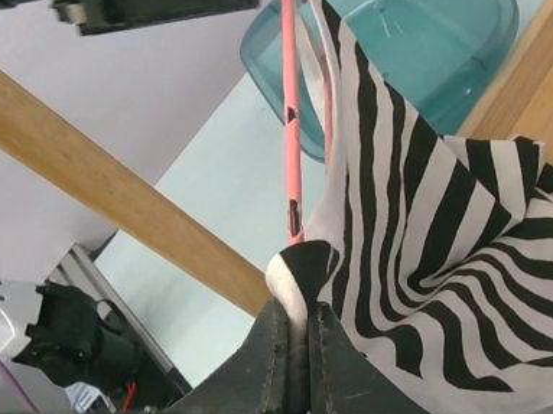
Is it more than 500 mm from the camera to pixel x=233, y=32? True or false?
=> True.
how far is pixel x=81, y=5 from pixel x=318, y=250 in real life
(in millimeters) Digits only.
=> 206
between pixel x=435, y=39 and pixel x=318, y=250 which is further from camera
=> pixel x=435, y=39
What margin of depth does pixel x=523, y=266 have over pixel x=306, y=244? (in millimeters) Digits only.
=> 251
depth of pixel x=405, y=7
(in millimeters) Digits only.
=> 739
